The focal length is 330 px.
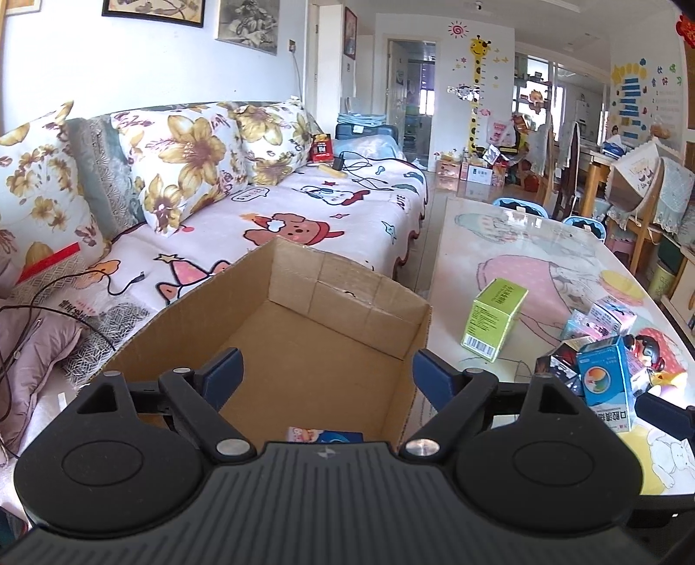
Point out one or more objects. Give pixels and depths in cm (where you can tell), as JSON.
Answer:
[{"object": "open cardboard box", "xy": [348, 296], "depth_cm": 37.4}, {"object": "small colourful packet", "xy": [324, 435], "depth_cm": 25.8}, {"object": "glass-topped table", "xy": [500, 244]}, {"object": "sofa", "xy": [304, 217], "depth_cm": 100.4}]

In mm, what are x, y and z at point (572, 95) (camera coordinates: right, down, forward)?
(3985, -2964, 3530)

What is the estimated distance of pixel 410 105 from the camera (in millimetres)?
4374

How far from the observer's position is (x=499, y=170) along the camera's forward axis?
3420mm

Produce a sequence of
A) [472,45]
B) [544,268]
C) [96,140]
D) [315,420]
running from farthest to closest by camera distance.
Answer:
[472,45], [96,140], [544,268], [315,420]

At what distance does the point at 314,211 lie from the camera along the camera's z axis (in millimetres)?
1051

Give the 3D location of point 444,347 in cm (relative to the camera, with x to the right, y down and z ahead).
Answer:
(13.2, 8.3, 35.1)

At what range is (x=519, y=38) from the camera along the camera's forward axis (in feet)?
9.167

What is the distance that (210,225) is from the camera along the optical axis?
0.841 metres

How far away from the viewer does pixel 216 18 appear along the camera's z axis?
39.62 inches

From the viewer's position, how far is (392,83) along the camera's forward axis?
12.120 ft

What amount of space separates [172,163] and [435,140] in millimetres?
3727

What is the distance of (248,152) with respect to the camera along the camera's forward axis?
3.859ft

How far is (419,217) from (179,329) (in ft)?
4.102

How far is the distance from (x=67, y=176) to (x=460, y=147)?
4070 mm

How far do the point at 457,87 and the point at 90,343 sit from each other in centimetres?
424.5

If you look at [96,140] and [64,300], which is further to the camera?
[96,140]

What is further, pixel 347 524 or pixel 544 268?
pixel 544 268
